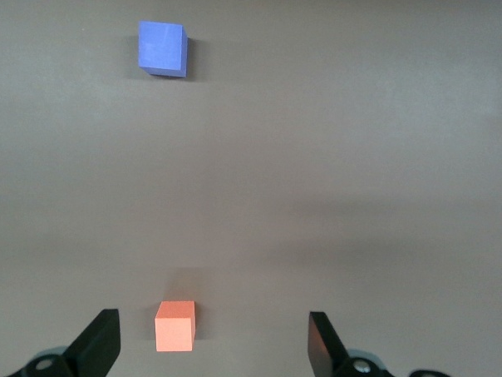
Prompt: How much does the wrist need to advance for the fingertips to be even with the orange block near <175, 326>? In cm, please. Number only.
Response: 35.7

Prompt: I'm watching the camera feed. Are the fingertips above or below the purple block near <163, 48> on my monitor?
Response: below

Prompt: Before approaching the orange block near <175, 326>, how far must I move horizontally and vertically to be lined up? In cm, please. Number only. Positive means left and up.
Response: [9.1, -19.6]

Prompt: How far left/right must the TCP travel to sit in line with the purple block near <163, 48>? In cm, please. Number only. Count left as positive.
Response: 9.1

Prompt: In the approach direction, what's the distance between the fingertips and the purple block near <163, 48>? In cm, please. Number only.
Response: 31.6

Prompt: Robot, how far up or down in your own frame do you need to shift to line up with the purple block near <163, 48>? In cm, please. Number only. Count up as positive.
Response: 23.8

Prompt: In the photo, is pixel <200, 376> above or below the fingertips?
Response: below

